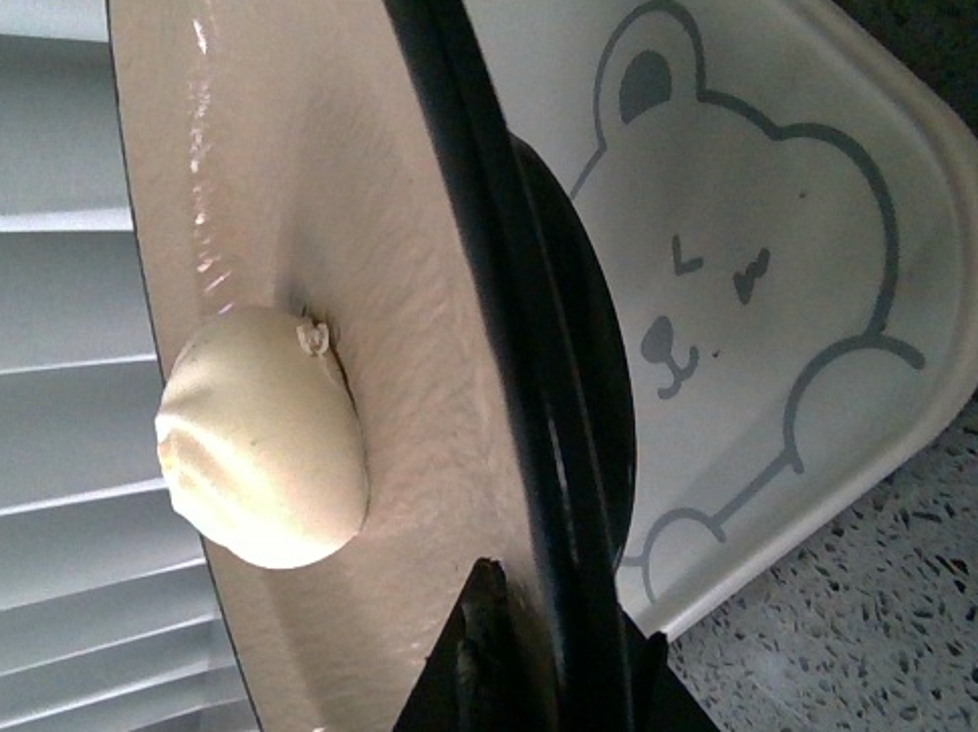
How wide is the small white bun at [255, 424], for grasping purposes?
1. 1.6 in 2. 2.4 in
1. 1.6 in
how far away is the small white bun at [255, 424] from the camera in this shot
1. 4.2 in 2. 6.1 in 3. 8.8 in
2. 6.1 in
